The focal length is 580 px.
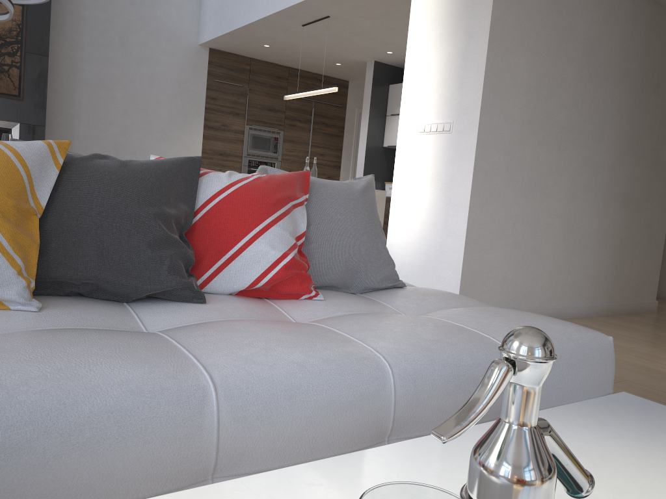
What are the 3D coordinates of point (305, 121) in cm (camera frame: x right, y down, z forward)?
(-40, -186, 838)

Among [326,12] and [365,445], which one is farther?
[326,12]

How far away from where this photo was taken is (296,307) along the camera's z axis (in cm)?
169

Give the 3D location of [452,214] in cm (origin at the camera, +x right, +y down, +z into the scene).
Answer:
(77, -23, 371)

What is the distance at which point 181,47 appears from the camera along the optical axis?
7.23m

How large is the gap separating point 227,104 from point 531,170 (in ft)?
16.0

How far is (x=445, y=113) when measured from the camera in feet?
12.4

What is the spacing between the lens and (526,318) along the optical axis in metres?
1.77

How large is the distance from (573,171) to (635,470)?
3796 mm

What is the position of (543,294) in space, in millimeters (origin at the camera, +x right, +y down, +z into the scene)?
(1518, 321, 4161)

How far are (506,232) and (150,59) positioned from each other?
16.9 feet

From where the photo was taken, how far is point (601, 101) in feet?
14.0

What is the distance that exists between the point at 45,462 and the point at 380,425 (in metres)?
0.65

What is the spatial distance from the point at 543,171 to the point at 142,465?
362cm

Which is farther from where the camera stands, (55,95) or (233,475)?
(55,95)

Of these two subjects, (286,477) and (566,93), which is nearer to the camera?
(286,477)

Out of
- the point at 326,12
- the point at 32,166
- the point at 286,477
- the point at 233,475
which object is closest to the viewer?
the point at 286,477

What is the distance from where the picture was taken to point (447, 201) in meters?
3.75

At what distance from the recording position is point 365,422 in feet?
3.96

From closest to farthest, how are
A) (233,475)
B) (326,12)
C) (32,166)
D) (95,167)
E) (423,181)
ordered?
(233,475) < (32,166) < (95,167) < (423,181) < (326,12)

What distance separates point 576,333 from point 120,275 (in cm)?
130

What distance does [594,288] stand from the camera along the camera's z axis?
4.54 metres

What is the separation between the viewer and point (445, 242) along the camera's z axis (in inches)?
148
